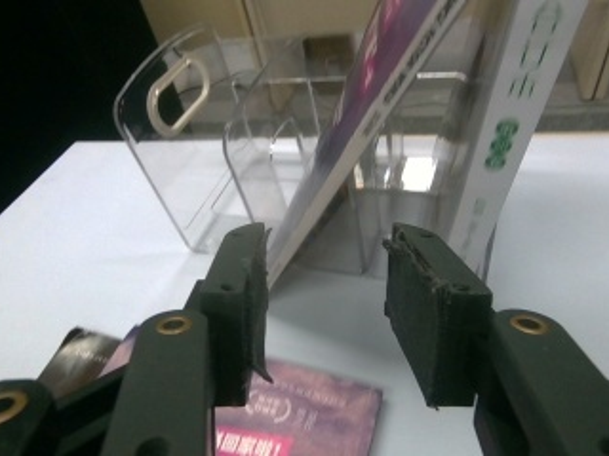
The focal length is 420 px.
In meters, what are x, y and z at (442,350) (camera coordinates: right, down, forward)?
(0.024, 0.021, 0.072)

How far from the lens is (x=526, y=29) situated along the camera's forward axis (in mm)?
116

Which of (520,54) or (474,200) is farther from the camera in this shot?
(474,200)

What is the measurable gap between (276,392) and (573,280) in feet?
0.665

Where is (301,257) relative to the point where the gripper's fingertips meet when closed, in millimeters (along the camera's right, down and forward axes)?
(-8, 16, 211)

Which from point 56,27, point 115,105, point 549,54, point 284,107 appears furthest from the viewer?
point 56,27

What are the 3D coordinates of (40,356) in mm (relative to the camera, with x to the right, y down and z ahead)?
(-208, 102, 318)

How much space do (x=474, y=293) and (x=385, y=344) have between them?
20.9cm

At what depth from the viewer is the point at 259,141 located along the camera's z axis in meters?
0.302

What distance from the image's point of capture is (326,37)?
329 millimetres

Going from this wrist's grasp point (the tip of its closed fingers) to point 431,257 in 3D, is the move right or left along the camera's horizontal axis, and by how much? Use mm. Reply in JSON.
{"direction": "right", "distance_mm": 19}

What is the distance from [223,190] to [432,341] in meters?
0.334

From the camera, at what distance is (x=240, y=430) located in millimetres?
235

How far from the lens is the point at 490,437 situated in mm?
66

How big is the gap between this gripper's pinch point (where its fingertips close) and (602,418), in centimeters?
7.2

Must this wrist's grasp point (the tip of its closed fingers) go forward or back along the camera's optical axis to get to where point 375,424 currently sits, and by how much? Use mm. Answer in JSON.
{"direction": "forward", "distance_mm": 111}

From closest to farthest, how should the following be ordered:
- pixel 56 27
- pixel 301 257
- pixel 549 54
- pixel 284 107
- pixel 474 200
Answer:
pixel 549 54
pixel 474 200
pixel 301 257
pixel 284 107
pixel 56 27

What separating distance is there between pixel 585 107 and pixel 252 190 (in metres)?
1.550

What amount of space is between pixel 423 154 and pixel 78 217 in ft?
1.177

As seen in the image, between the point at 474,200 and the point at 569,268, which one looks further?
the point at 569,268

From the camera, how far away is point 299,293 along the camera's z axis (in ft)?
1.010

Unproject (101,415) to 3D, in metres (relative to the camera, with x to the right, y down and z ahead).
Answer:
(-0.029, 0.026, 0.057)

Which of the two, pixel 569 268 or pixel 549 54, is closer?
pixel 549 54

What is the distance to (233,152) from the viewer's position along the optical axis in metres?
0.267

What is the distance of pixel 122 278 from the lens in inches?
14.12

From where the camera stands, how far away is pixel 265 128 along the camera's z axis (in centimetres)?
31.3

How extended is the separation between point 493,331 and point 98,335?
314mm
